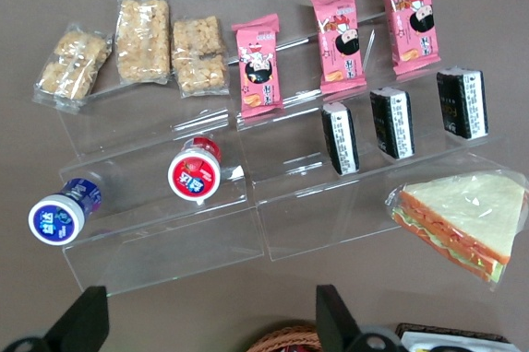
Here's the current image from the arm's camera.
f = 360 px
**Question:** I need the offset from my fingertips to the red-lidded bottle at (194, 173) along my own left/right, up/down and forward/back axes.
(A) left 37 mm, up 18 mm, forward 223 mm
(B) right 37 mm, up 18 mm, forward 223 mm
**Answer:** A

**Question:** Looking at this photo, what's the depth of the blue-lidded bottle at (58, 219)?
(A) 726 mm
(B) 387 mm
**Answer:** B

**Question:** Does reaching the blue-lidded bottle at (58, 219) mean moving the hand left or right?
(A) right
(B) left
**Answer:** B

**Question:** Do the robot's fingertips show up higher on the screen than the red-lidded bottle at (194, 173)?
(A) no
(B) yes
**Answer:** A

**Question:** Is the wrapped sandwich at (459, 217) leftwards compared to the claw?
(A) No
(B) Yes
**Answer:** A

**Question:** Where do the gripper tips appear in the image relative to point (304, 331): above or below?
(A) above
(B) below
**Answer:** A

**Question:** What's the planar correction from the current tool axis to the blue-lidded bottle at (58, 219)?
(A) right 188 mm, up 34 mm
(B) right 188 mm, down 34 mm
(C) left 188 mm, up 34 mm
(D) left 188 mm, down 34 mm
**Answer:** D

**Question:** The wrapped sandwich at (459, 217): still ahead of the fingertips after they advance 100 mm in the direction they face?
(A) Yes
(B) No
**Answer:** A

